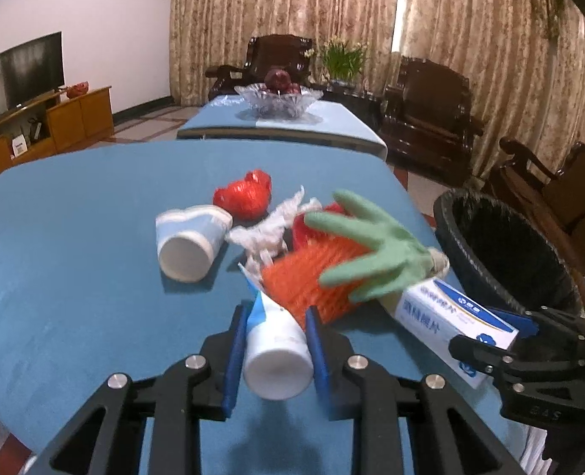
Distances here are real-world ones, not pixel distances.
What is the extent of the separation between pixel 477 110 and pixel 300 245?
286.0cm

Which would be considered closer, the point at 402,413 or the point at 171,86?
the point at 402,413

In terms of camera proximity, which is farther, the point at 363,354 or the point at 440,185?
the point at 440,185

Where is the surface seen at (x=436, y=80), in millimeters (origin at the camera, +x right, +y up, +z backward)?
(1396, 1511, -1878)

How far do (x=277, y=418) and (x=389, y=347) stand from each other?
0.364 feet

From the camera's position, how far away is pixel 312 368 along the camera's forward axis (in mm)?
86

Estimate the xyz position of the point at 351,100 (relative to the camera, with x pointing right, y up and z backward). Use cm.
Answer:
(52.4, 118.8, -199.2)

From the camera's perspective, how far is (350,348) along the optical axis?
0.088m

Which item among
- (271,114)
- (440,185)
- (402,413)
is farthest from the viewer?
(440,185)

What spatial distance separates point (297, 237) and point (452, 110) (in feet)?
8.368

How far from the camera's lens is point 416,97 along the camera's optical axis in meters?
2.004

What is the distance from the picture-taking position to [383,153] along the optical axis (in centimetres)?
67.9

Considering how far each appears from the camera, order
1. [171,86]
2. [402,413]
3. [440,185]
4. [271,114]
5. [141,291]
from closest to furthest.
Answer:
[402,413] → [141,291] → [271,114] → [440,185] → [171,86]

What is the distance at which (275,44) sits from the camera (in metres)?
2.247

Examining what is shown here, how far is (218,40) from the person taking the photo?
2550 mm

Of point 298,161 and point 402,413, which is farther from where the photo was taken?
point 298,161

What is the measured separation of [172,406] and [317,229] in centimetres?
18.6

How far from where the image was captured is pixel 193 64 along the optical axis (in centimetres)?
286.3

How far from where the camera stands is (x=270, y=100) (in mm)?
659

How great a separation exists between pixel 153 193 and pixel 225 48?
10.870ft

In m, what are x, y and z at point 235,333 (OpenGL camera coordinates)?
(-0.022, -0.037, -0.094)

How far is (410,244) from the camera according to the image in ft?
0.703

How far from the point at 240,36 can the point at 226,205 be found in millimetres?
3301
